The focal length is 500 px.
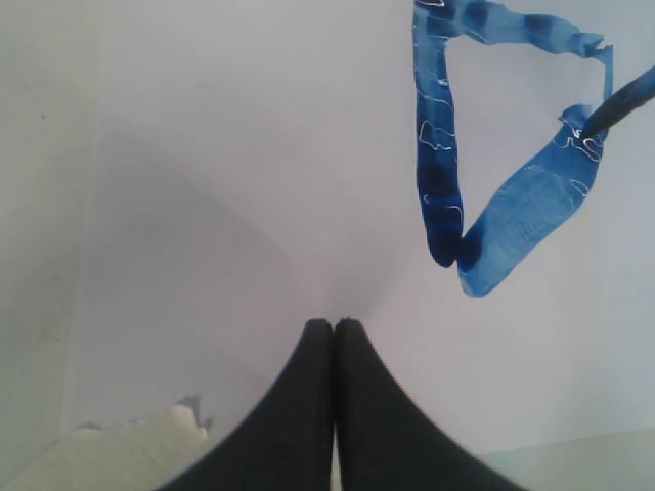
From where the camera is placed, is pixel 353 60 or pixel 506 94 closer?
pixel 353 60

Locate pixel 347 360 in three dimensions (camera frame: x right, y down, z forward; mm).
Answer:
(4, 26, 94)

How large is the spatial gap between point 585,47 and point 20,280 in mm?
239

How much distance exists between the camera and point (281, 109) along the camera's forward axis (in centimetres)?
15.1

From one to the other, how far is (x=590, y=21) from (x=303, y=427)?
24.1 cm

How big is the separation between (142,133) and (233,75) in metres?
0.032

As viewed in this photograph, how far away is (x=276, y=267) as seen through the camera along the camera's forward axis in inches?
5.51

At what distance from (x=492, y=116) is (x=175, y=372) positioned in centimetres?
14.4

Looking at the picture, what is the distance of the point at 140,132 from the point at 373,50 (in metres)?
0.084

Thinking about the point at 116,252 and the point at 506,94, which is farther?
the point at 506,94

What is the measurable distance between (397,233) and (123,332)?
0.085 metres

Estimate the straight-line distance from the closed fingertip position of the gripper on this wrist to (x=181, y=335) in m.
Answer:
0.038

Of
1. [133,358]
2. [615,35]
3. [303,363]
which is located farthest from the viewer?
[615,35]

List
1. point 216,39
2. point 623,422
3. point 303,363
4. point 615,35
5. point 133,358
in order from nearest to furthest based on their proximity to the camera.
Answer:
point 303,363 → point 133,358 → point 216,39 → point 623,422 → point 615,35

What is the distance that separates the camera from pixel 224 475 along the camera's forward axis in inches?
2.42

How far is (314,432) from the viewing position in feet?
0.237

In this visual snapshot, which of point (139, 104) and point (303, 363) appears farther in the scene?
point (139, 104)

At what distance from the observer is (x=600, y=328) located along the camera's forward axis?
0.196 m

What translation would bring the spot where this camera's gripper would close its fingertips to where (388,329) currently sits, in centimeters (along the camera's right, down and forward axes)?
(1.7, 0.0, 3.2)

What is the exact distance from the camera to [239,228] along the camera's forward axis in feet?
0.450

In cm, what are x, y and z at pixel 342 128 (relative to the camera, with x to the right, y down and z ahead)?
(0.5, -3.0, 16.0)

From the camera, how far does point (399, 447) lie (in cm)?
6.8

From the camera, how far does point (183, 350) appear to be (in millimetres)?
124

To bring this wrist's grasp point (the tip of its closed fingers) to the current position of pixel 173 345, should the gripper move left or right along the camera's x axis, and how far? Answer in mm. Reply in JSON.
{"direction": "left", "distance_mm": 39}

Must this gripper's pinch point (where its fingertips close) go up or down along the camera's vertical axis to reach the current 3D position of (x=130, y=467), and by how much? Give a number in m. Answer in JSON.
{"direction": "down", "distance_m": 0.022}

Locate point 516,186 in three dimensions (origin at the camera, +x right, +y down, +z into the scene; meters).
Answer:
(0.071, -0.014, 0.191)

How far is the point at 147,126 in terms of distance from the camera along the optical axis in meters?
0.131
